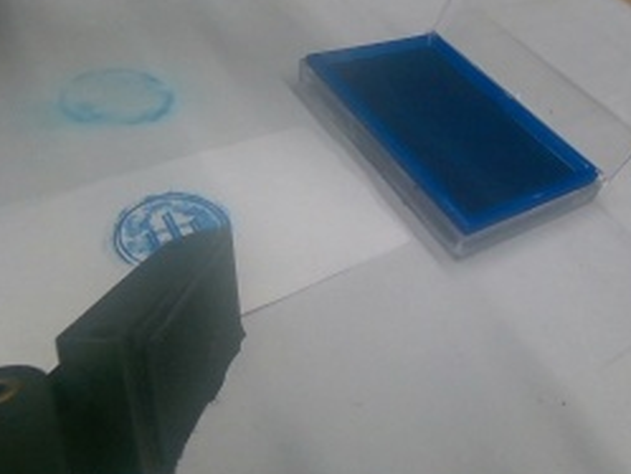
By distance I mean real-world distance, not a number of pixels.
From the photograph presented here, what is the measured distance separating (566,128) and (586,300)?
0.377ft

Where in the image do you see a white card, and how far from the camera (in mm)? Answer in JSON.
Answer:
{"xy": [282, 209], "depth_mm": 230}

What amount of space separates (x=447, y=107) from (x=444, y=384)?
0.142 meters

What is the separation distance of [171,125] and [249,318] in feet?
0.367

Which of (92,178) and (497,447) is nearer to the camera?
(497,447)

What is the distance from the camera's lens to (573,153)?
24.5 cm

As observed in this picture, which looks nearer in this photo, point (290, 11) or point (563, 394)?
point (563, 394)

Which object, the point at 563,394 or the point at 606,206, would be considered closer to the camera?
the point at 563,394

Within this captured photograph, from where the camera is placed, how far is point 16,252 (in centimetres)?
20.8

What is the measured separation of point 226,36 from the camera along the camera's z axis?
31.8cm

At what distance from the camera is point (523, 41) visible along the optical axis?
29.1 cm

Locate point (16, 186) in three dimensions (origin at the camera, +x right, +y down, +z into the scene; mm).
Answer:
(-113, -19, 230)

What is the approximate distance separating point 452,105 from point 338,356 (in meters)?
0.146

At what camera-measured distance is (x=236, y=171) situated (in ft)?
0.801

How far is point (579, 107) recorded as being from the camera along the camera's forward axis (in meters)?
0.271

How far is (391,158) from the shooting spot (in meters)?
0.239

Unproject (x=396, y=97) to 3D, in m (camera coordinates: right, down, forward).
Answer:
(0.040, -0.068, 0.267)

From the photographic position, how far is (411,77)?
28.0 centimetres
